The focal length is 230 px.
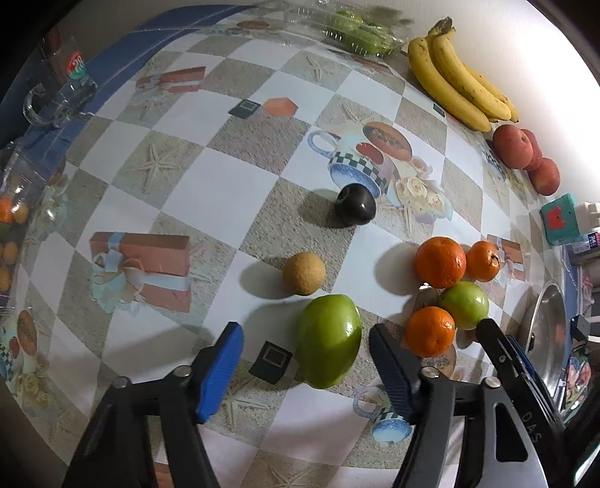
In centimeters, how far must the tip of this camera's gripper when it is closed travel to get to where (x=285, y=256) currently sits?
4.6

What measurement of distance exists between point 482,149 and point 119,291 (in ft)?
1.413

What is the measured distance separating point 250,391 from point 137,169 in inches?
7.43

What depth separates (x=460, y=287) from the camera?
0.460 feet

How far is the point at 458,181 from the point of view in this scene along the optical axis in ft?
0.638

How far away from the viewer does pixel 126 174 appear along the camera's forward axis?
137 millimetres

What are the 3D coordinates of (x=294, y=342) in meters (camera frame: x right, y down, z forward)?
(-0.006, 0.050, 0.141)

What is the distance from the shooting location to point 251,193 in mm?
153

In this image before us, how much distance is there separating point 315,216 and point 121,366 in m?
0.180

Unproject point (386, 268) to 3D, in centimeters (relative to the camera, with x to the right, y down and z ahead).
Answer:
(6.1, 0.3, 16.2)

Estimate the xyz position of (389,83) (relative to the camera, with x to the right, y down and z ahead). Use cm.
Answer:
(10.5, -22.2, 20.5)

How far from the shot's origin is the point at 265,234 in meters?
0.150

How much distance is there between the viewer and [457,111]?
21.0 cm

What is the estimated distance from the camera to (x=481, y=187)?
0.202m

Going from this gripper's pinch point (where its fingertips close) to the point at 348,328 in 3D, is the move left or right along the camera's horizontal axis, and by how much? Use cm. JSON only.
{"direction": "right", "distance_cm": 2.4}

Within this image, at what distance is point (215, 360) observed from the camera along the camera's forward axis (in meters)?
0.081

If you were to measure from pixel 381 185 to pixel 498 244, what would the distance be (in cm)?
16.7

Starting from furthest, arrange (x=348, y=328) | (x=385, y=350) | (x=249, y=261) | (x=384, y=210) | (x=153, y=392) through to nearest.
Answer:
(x=384, y=210) > (x=249, y=261) > (x=348, y=328) > (x=385, y=350) > (x=153, y=392)

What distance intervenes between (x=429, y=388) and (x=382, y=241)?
12.0 centimetres

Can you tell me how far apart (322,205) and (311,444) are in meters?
0.174

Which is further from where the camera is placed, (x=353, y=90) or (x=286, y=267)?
(x=353, y=90)

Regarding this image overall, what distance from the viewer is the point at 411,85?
218 mm

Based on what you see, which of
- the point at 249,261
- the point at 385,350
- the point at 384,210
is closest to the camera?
the point at 385,350

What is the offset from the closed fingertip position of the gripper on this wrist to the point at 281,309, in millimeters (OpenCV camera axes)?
(-14, -6, 13)

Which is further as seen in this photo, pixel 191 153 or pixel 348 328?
pixel 191 153

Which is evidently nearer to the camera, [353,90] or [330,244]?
[330,244]

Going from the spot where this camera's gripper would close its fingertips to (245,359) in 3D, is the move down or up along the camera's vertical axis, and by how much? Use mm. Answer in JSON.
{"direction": "down", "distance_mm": 25}
